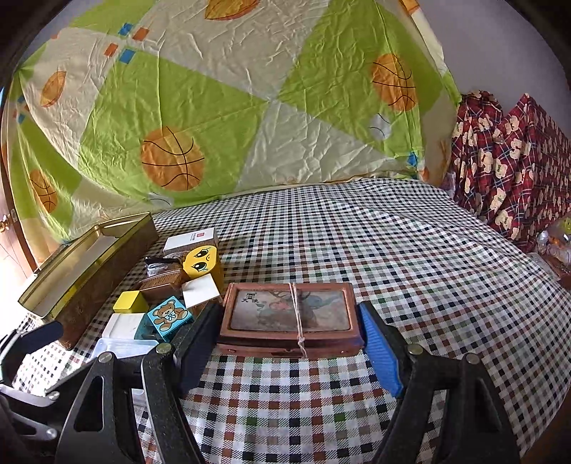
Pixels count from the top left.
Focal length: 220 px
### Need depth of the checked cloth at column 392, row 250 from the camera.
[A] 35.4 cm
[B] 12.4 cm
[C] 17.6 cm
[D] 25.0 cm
[D] 25.0 cm

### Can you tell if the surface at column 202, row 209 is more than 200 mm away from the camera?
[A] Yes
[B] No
[A] Yes

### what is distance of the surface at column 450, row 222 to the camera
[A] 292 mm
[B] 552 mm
[A] 292 mm

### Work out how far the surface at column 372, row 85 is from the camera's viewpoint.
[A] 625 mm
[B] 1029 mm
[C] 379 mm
[C] 379 mm

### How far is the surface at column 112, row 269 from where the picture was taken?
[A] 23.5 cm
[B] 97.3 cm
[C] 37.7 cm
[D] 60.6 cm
[A] 23.5 cm

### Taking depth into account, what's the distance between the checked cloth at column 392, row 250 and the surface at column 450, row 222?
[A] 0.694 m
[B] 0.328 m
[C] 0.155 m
[C] 0.155 m

